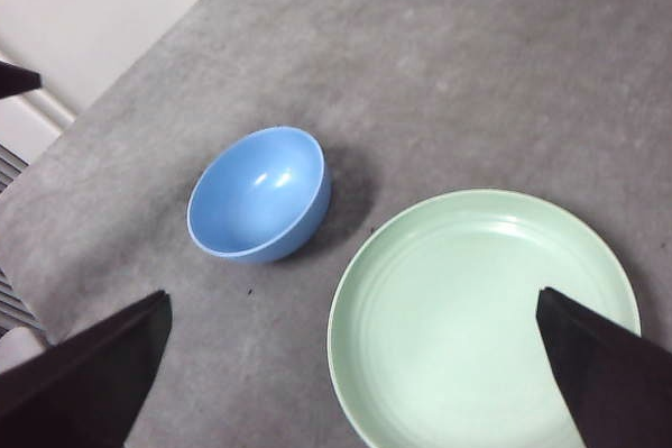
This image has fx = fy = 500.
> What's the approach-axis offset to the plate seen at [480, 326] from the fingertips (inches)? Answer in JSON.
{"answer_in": 7.2}
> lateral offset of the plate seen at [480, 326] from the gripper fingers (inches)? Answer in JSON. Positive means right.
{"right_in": 3.4}
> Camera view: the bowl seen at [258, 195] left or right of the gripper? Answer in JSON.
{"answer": "left"}
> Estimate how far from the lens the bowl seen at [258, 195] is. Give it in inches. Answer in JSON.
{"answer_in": 19.6}
